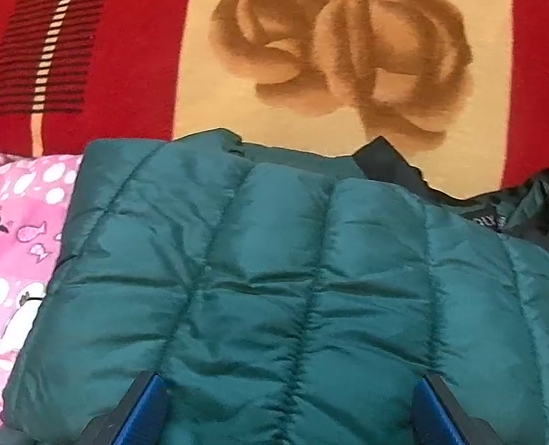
1. The spot at column 260, row 157 or the dark green puffer jacket @ column 358, row 312, which one's closer? Answer in a sentence.
Pretty sure it's the dark green puffer jacket @ column 358, row 312.
2. Find the distance between the black collar @ column 539, row 209 and the dark green puffer jacket @ column 358, row 312. Tell me briefly.
approx 201 millimeters
3. What's the distance from my viewpoint to the black collar @ column 539, row 209? Tell me briefly.
Maybe 248 millimeters.
4. How far into the scene is the spot at column 22, row 251, counting from the camera? Answer in a sentence.
Its depth is about 214 millimeters.
5. in the picture how much farther away the spot at column 403, row 68 is than the spot at column 44, row 285
Answer in a sentence.
That's about 88 millimeters.
6. For this image, determine the depth of the spot at column 374, row 370. Tell me briefly.
123 millimeters, roughly.
7. farther from camera: the spot at column 358, row 20 or the spot at column 433, row 253? Answer in a sentence.
My answer is the spot at column 358, row 20.
